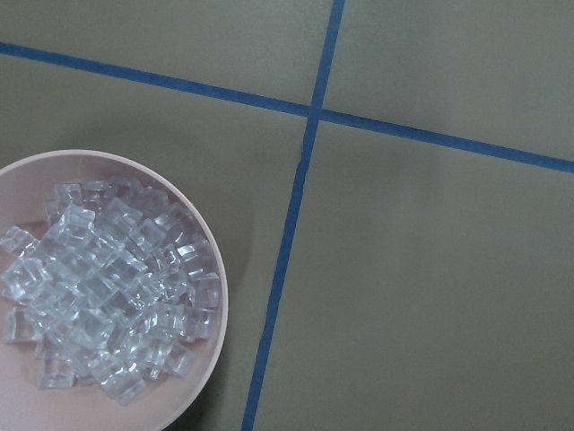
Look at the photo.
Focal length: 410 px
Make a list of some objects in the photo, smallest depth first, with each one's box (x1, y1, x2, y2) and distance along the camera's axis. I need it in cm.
1. pink bowl: [0, 150, 228, 431], 29.4 cm
2. clear plastic cube: [0, 258, 51, 303], 30.9 cm
3. clear plastic cube: [96, 198, 143, 240], 31.1 cm
4. clear plastic cube: [193, 273, 222, 309], 31.3 cm
5. clear plastic cube: [128, 219, 167, 258], 31.4 cm
6. clear plastic cube: [77, 272, 117, 308], 31.4 cm
7. clear plastic cube: [152, 243, 181, 274], 31.5 cm
8. clear plastic cube: [100, 250, 147, 286], 31.5 cm
9. clear plastic cube: [69, 309, 114, 350], 31.5 cm
10. clear plastic cube: [54, 183, 83, 205], 31.5 cm
11. clear plastic cube: [100, 290, 144, 326], 31.5 cm
12. clear plastic cube: [0, 226, 39, 257], 31.6 cm
13. clear plastic cube: [101, 371, 146, 406], 31.8 cm
14. clear plastic cube: [127, 335, 173, 367], 31.8 cm
15. clear plastic cube: [180, 307, 215, 343], 31.9 cm
16. clear plastic cube: [4, 307, 41, 344], 31.9 cm
17. clear plastic cube: [164, 341, 196, 377], 32.0 cm
18. clear plastic cube: [38, 358, 75, 389], 32.0 cm

